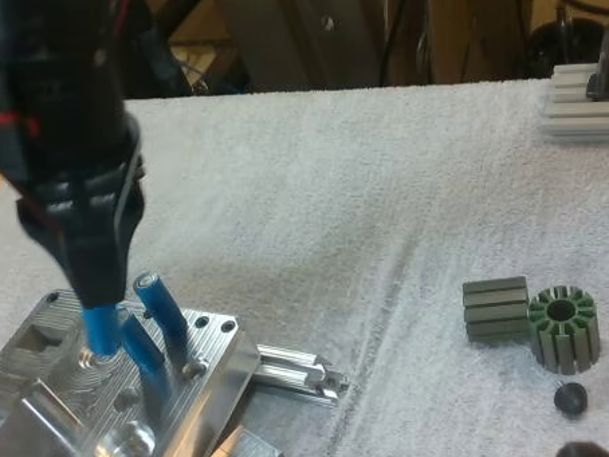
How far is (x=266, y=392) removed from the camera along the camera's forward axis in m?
0.570

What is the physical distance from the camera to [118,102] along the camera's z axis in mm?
362

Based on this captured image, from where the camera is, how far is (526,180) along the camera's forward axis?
2.096 feet

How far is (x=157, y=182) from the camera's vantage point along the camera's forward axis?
2.620 feet

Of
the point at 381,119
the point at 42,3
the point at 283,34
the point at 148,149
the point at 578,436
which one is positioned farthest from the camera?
the point at 283,34

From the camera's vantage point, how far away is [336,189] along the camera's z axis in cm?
70.5

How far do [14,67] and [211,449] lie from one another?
286 millimetres

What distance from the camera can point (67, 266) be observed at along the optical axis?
365mm

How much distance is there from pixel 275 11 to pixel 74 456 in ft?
4.110

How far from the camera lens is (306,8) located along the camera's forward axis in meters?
1.543

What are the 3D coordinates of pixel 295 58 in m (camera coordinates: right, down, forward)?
(-0.018, -0.349, 1.693)

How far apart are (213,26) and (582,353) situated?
217.7 cm

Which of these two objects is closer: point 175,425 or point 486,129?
point 175,425

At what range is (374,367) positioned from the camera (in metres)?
0.555

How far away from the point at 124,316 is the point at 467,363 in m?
0.224

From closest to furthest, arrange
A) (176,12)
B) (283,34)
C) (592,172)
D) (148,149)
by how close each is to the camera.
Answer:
(592,172), (148,149), (283,34), (176,12)

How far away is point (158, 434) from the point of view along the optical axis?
50.0 centimetres

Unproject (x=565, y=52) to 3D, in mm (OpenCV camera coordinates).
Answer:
(494, -332, 1557)

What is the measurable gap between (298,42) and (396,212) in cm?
105.9

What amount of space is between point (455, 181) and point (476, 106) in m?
0.097

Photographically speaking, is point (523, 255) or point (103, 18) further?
point (523, 255)

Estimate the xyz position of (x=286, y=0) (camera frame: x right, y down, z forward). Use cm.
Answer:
(-3.4, -43.4, 158.2)
